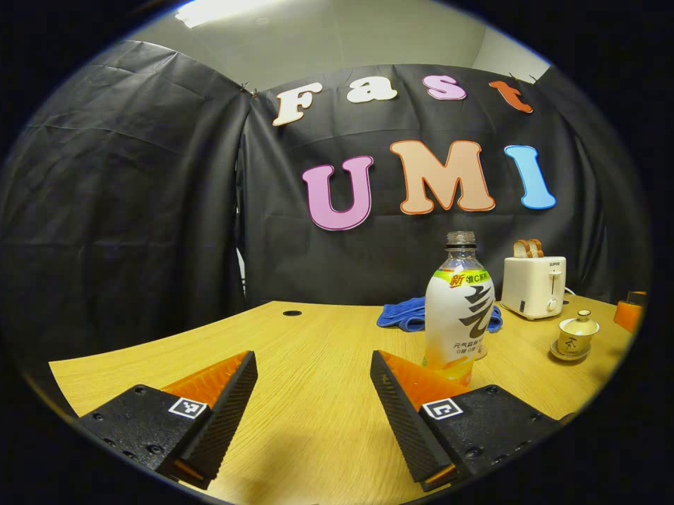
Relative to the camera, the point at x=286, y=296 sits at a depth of 99 centimeters.
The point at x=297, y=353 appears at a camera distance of 46 centimeters.
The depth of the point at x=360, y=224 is 91 centimeters.
